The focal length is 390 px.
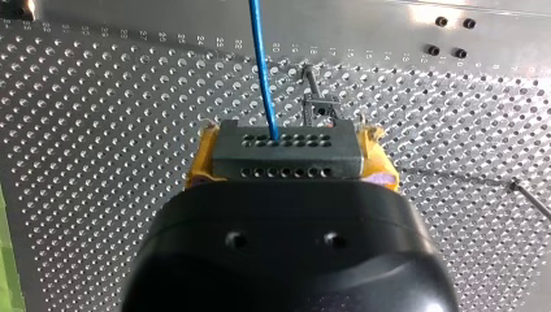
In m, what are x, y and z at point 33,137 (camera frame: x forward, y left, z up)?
(0.465, 0.288, 0.027)

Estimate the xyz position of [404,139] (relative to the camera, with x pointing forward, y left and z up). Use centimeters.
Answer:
(46.5, -15.5, 2.4)

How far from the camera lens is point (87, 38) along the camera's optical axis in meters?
0.411

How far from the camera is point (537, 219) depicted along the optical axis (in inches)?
20.40

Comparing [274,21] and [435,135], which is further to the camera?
[435,135]

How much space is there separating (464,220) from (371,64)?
0.834 ft

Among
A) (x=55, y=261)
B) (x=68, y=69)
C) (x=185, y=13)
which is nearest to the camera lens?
(x=185, y=13)

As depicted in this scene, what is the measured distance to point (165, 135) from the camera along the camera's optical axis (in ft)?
1.518

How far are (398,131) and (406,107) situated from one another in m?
0.031

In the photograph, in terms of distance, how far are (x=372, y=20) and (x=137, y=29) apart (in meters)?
0.244

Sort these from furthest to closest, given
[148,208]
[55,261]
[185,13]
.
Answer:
[55,261], [148,208], [185,13]

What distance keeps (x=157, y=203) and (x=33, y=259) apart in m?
0.211

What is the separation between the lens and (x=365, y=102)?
0.443 metres

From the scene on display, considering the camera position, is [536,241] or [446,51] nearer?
[446,51]

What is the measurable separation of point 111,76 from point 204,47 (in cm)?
11.1

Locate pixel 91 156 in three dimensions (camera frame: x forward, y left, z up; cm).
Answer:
(47.5, 22.3, 0.4)

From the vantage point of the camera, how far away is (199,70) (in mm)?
427

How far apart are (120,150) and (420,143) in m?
0.361

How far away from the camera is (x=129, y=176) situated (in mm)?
488

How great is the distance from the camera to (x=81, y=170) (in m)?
0.484

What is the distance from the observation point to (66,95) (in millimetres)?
441

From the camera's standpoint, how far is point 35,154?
1.554 feet

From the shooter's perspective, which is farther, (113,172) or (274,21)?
(113,172)
